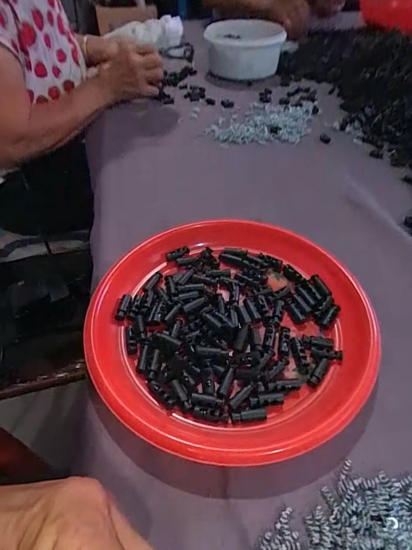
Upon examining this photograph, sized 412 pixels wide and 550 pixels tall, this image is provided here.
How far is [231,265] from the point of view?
13.53 inches

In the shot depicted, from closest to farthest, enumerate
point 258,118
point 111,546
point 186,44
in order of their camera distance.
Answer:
point 111,546, point 258,118, point 186,44

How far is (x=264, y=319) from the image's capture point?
0.298 metres

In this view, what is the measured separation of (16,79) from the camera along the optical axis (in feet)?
1.627

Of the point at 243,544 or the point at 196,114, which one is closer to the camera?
the point at 243,544

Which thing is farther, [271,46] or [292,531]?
[271,46]

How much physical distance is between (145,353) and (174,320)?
36mm

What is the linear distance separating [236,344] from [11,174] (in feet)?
1.776

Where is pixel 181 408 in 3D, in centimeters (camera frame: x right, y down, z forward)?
(-1.7, 9.5, 24.7)

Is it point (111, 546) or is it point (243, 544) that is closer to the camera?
point (111, 546)

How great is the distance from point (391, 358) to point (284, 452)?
7.55 inches

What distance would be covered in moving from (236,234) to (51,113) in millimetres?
425

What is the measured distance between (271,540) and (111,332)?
18.1 centimetres

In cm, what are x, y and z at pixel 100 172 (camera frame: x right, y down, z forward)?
(-18.4, -17.9, 60.0)

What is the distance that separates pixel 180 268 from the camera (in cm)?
34.2

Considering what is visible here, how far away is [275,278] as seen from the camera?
336mm

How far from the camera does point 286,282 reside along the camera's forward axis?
13.12 inches

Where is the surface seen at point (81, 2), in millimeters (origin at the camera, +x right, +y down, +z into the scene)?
(-460, -1002, 1270)

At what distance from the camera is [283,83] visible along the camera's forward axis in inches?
27.62

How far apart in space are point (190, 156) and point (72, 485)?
0.505 metres

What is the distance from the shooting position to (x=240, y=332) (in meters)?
0.280

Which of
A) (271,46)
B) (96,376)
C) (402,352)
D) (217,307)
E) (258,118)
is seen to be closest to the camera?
(96,376)

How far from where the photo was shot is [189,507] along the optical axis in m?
0.212
